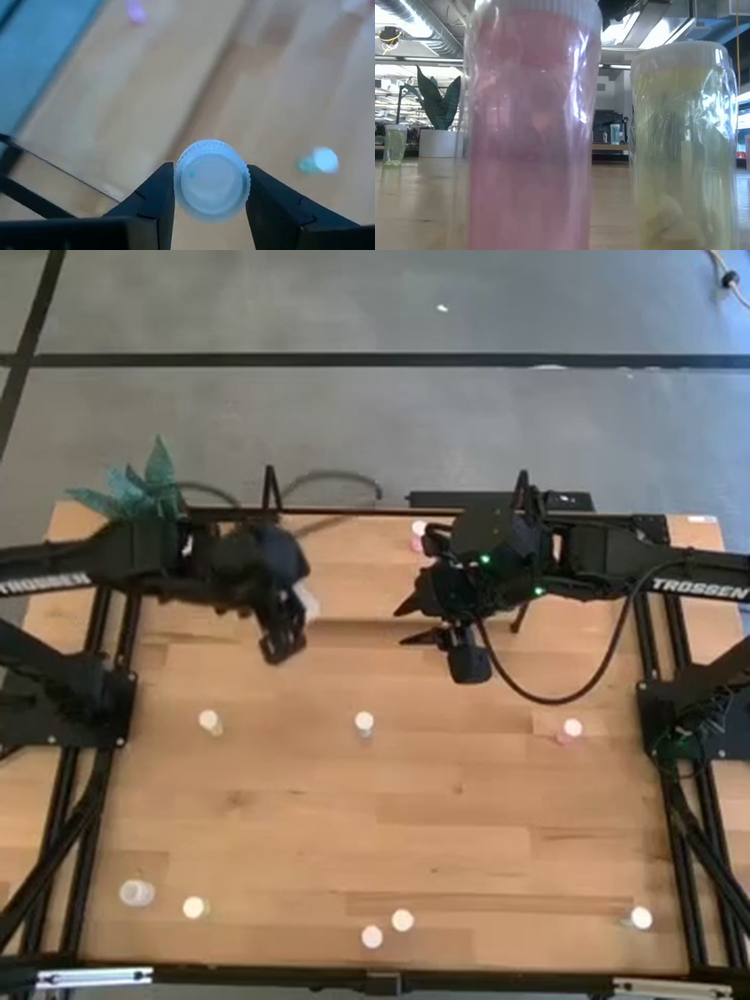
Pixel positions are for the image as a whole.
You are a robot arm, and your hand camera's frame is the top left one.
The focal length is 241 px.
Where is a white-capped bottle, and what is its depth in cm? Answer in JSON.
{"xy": [211, 180], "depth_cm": 9.7}
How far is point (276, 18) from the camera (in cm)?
39.7
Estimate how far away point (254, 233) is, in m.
0.089
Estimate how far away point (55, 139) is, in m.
0.322
